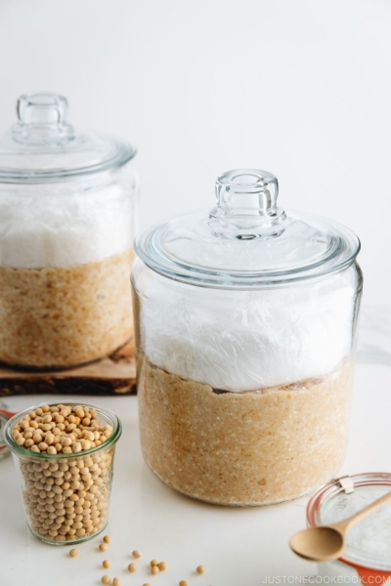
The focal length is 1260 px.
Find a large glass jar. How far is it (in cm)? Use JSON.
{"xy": [246, 345], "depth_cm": 95.1}
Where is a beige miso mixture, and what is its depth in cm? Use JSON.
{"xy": [243, 436], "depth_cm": 98.1}
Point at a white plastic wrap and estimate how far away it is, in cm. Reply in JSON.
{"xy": [246, 331], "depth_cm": 95.2}
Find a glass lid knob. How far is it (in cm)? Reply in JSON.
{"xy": [246, 205], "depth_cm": 99.7}
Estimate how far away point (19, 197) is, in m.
1.167
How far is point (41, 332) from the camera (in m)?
1.207
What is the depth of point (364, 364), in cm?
128.6
